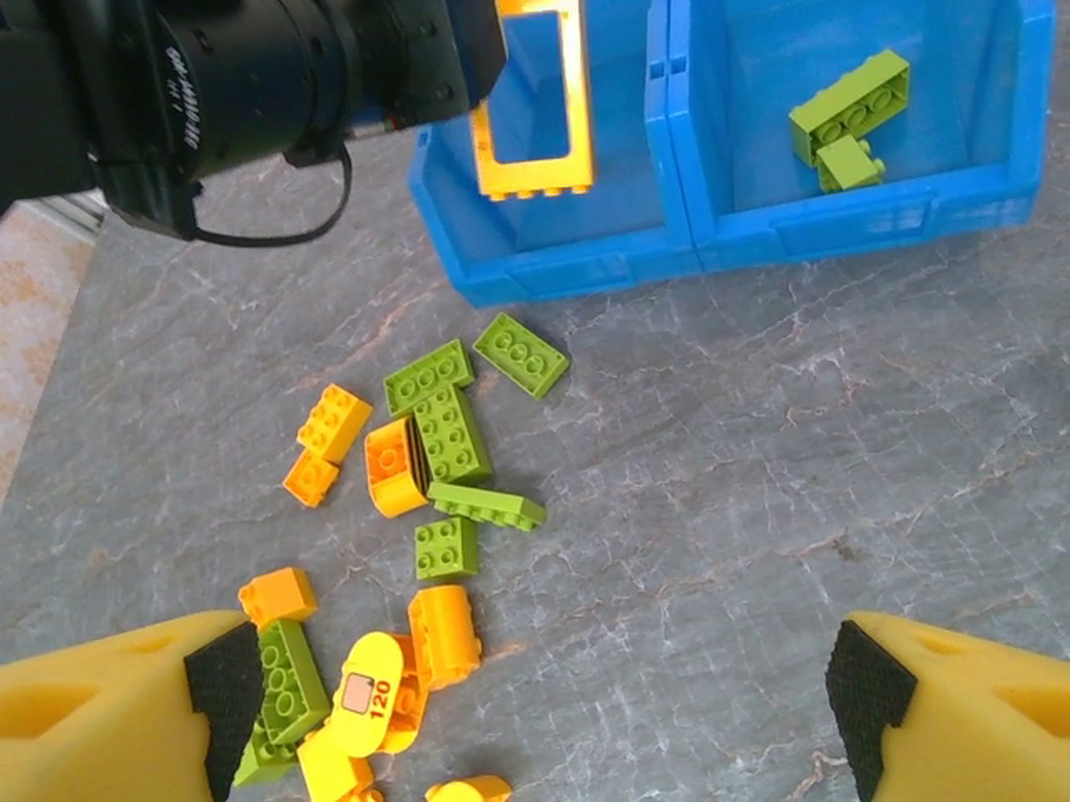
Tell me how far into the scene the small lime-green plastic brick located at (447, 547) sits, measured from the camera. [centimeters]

It's 38.1 cm away.

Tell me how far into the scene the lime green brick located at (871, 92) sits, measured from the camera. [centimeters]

It's 36.4 cm away.

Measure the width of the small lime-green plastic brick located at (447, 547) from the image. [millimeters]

36 mm or so.

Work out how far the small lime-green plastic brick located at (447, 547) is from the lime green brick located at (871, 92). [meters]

Approximately 0.354 m.

